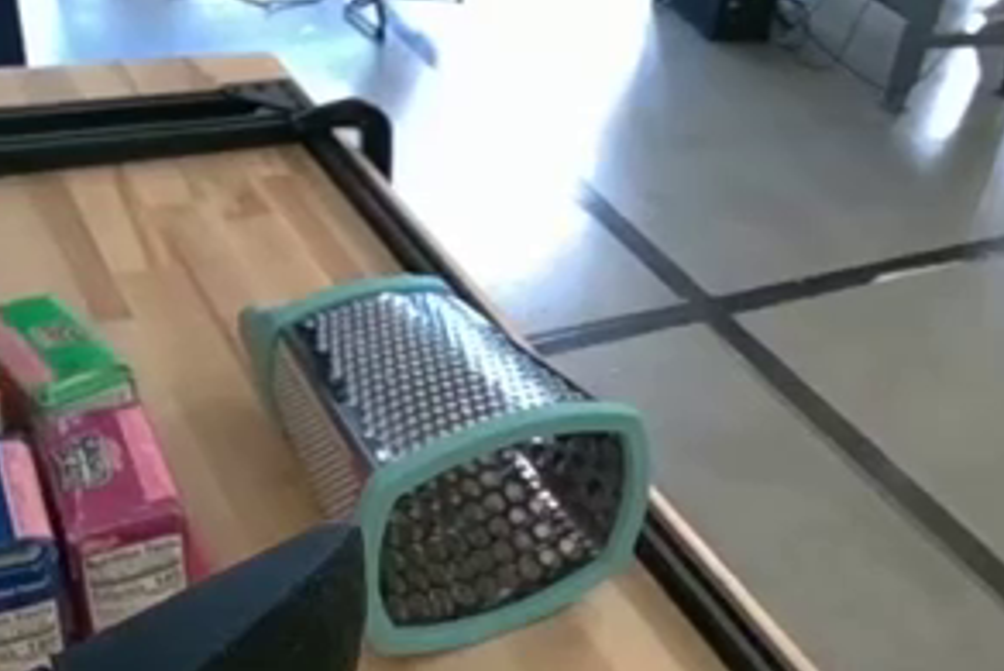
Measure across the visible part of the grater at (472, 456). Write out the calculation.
Real size ≈ 20.7 cm
Edge pixels: (393, 276), (541, 613)
Size in the image = √((541 − 393)² + (613 − 276)²) = 368 px
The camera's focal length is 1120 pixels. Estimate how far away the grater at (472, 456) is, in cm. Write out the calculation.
Distance = focal length × real size / size in the image = 1120 × 20.7 / 368 = 63.0 cm
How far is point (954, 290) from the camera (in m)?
2.704
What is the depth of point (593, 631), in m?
0.572
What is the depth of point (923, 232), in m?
2.918
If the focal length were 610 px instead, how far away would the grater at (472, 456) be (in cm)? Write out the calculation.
Distance = focal length × real size / size in the image = 610 × 20.7 / 368 = 34.3 cm
